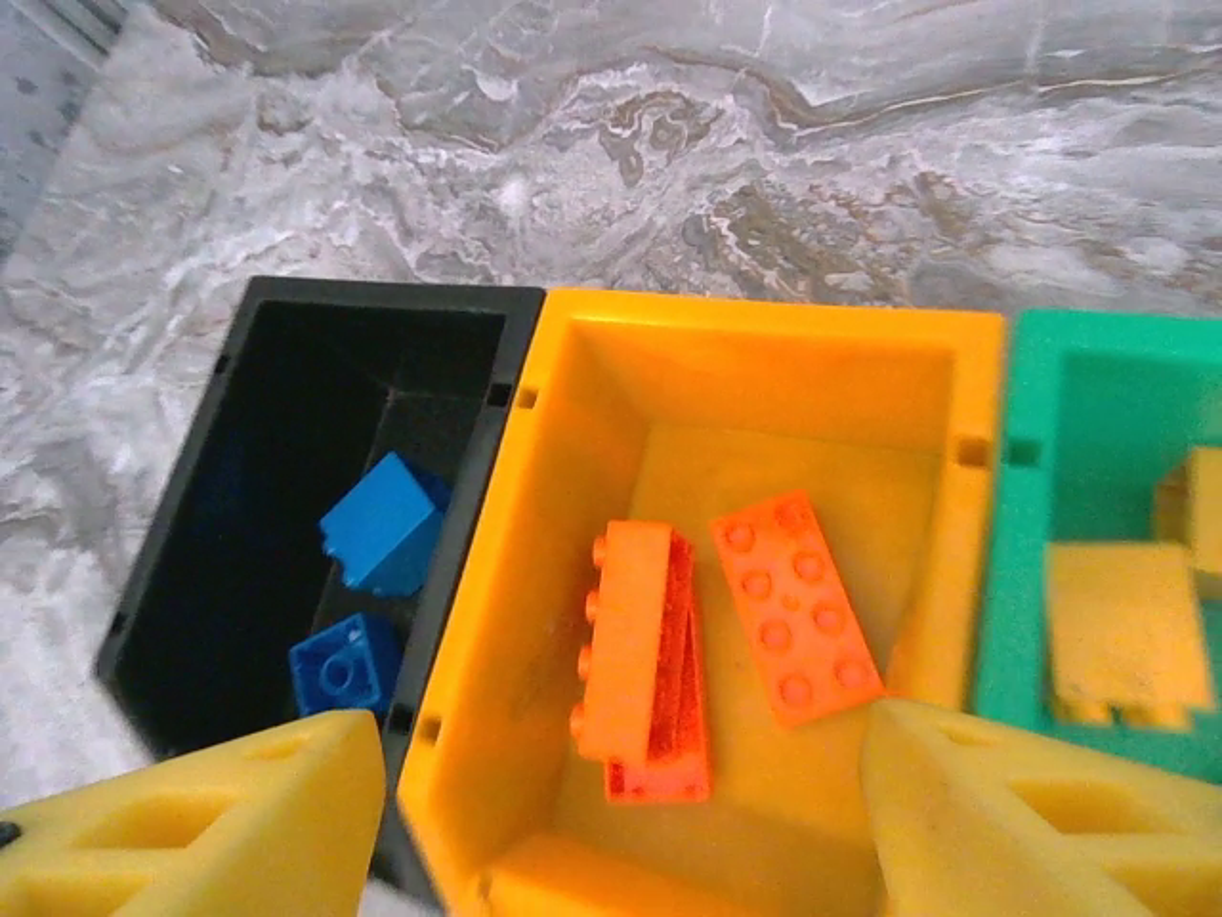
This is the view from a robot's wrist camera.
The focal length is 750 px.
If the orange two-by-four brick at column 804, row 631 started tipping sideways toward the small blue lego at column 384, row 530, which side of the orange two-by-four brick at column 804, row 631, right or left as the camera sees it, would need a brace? Left.
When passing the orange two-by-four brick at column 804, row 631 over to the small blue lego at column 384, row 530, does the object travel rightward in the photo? No.
